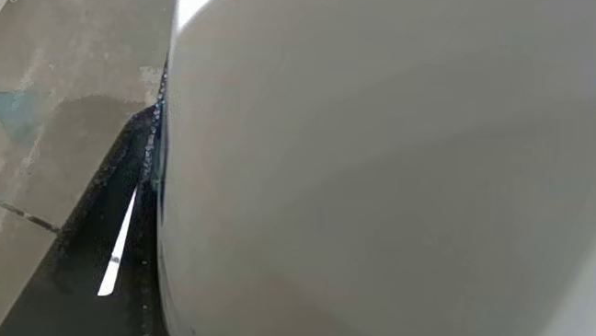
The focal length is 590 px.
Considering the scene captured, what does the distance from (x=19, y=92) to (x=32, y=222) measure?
6.0 cm

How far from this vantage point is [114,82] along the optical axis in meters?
0.267

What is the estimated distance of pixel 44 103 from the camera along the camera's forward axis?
0.837 ft

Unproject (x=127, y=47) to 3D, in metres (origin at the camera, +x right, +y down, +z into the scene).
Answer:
(-0.082, -0.058, 0.274)

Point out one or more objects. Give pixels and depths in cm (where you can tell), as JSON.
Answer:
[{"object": "small turquoise puddle", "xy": [10, 104], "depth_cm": 25.0}, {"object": "cleaner", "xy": [433, 147]}]

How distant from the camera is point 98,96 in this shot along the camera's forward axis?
0.865ft

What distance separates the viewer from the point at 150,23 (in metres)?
0.281

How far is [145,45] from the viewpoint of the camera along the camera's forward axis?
0.277m

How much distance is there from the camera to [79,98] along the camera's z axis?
0.261 m

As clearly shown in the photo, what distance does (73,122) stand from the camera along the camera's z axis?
0.842ft

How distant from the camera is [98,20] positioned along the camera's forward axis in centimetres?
27.4

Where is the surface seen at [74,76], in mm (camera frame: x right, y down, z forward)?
(-103, -42, 263)
